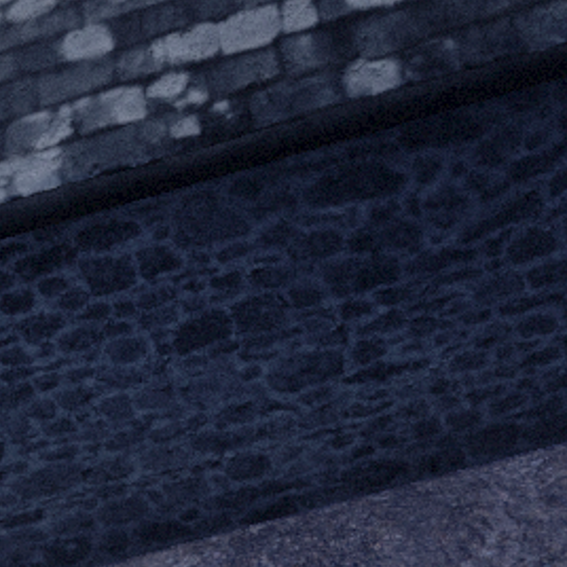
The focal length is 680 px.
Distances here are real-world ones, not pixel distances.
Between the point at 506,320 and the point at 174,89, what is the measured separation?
269 cm

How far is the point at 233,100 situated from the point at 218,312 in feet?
4.51

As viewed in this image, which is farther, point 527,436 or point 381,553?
point 527,436

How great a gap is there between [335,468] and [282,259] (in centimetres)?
176

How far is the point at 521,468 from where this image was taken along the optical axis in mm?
4962

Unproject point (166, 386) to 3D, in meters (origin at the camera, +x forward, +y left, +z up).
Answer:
(5.06, 0.83, -0.78)

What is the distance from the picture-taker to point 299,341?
16.1 ft

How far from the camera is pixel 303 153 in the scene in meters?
4.51

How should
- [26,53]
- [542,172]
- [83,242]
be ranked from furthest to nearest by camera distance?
[26,53], [83,242], [542,172]

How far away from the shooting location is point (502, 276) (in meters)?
4.67

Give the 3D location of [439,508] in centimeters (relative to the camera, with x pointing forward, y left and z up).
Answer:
(485, -119, -173)

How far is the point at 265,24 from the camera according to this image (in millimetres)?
4671

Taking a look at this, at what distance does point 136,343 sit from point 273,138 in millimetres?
1759

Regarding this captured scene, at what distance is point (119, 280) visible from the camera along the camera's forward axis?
482 centimetres

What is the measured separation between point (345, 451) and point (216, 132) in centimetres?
251

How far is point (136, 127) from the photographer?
179 inches

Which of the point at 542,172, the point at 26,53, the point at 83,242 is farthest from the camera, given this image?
the point at 26,53

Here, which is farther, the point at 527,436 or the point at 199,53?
the point at 527,436

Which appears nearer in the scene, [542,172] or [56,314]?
[542,172]

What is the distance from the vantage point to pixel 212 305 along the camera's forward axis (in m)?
4.84

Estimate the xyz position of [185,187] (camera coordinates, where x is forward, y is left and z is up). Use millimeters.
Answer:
(4623, 591, 571)

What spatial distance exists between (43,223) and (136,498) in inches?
88.5

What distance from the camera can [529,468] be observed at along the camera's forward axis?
493cm
